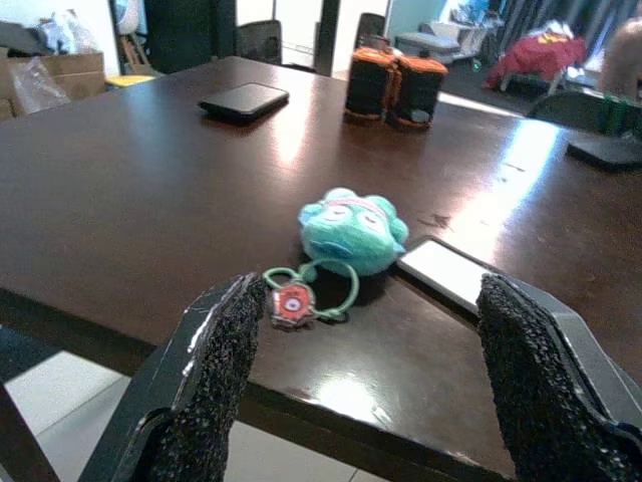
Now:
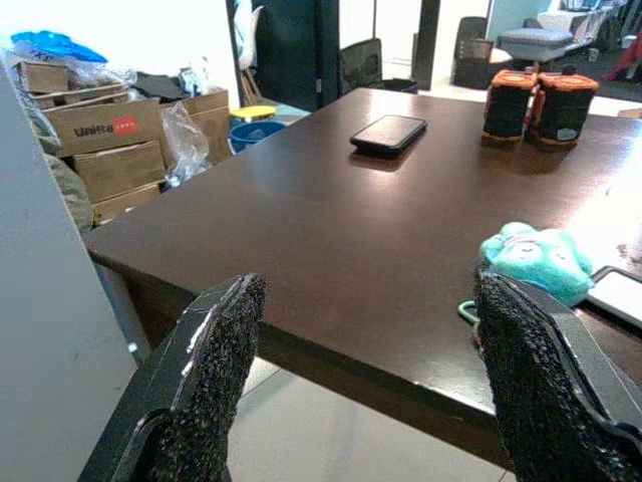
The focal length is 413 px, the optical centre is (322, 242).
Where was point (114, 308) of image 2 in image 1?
out of view
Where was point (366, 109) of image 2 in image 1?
[232, 76]
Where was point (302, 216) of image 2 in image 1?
[119, 176]
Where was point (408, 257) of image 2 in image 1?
[228, 222]
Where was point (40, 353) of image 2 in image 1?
out of view
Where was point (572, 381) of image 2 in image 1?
on the gripper
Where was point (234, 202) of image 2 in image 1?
[37, 157]
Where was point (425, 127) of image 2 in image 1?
[287, 98]
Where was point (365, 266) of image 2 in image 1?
[175, 230]
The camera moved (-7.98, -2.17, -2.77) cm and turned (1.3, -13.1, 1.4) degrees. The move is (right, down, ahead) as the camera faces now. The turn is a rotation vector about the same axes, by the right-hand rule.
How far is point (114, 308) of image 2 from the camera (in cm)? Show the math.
Match in image 1: out of view, so can't triangulate
Depth by eye ≈ 43.3 cm
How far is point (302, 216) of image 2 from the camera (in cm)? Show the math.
Match in image 1: (119, 176)
Lens distortion: small
Without the rotation = (119, 176) rotated by (-1.3, 13.1, -1.4) degrees = (225, 194)
Disparity in x = 225 − 302 = -77 px
Pixels from centre = 225 − 322 = -97 px
Depth = (focal length × move right − pixels from centre × move ahead) ÷ disparity = (413 × (-7.98) − (-97) × (-2.77)) ÷ (-77) = (-3295.74 − 268.69) ÷ (-77) = -3564.43 ÷ (-77) = 46.3 cm
